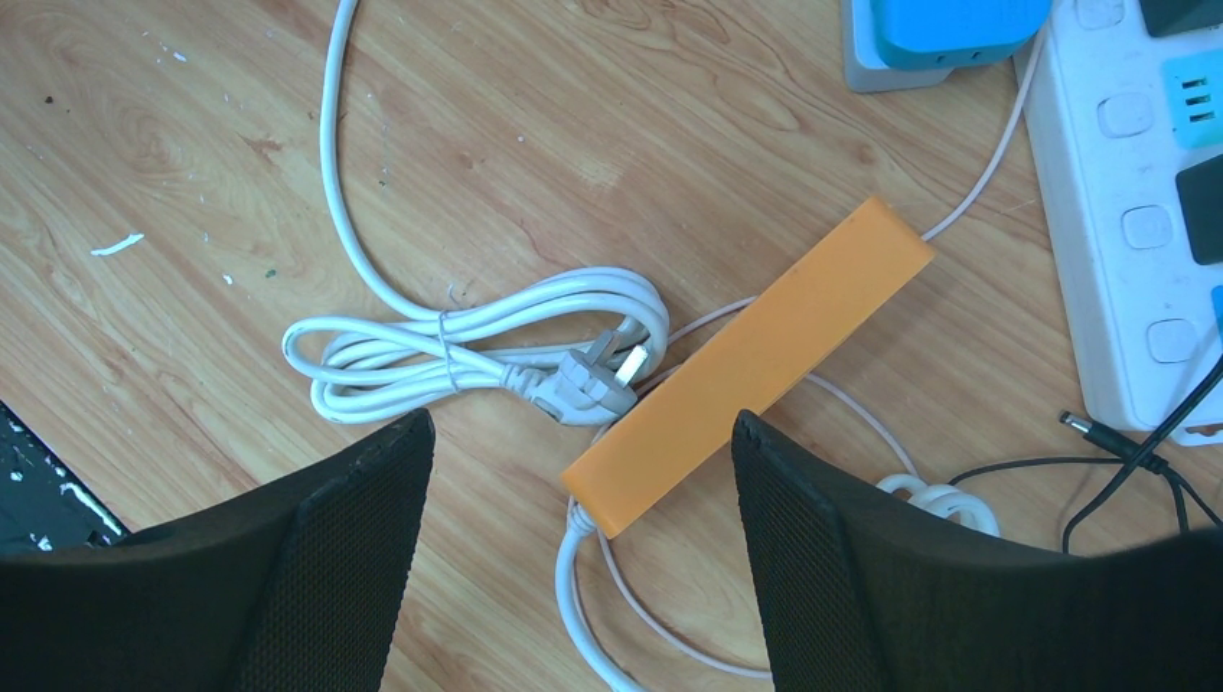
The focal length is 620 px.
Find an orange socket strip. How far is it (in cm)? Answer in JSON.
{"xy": [804, 316], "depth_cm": 21.9}
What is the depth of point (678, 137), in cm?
28.3
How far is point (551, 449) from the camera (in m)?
0.287
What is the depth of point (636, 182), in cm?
28.6
